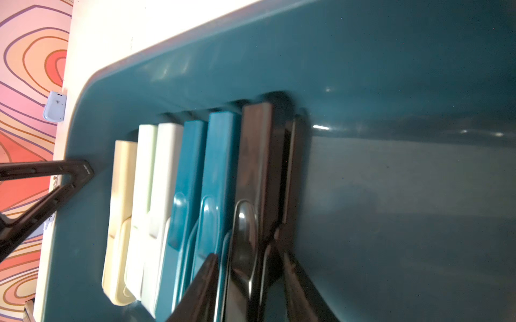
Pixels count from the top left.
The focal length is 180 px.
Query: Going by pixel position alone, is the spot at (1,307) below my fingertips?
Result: yes
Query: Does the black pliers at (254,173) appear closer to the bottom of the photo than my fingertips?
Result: no
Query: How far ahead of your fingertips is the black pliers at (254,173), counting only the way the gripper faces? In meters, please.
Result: 0.019 m
